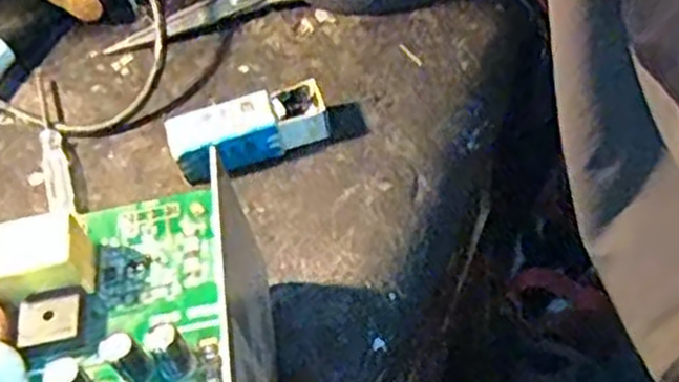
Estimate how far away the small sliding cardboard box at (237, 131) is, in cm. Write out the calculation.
Edge pixels: (170, 155), (326, 107)
Real size ≈ 7.2 cm
Size in the image = √((326 - 170)² + (155 - 107)²) = 163 px
Focal length ≈ 800 px
Distance from the camera = focal length · real size / size in the image = 800 · 7.2 / 163 = 35.3 cm
